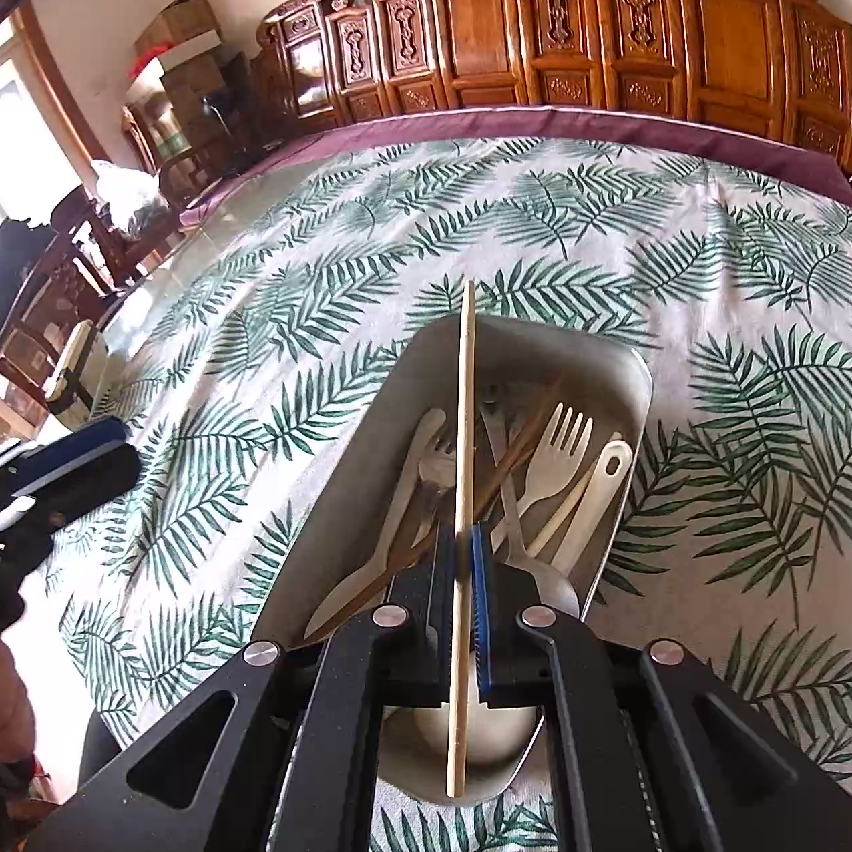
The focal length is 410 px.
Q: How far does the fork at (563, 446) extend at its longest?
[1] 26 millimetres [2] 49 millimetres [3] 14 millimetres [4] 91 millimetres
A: [2] 49 millimetres
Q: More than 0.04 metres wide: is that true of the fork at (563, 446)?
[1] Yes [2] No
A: [2] No
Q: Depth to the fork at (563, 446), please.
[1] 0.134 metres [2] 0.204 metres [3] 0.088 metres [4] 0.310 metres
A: [2] 0.204 metres
